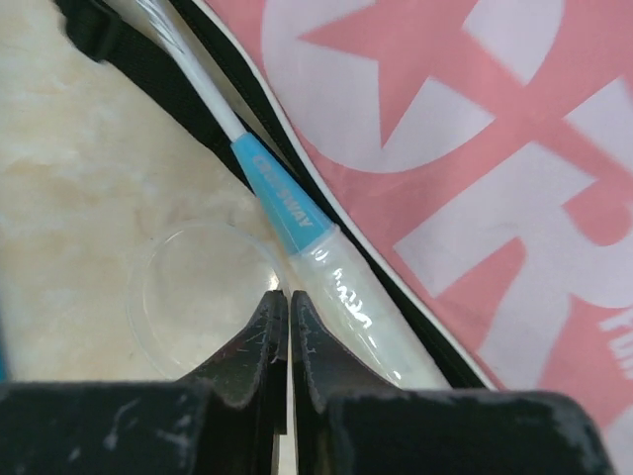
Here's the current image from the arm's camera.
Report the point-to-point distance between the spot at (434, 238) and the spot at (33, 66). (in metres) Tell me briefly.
roughly 0.176 metres

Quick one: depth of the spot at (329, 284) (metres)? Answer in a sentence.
I'd estimate 0.161 metres.

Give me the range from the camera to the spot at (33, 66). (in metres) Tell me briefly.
Approximately 0.169 metres.

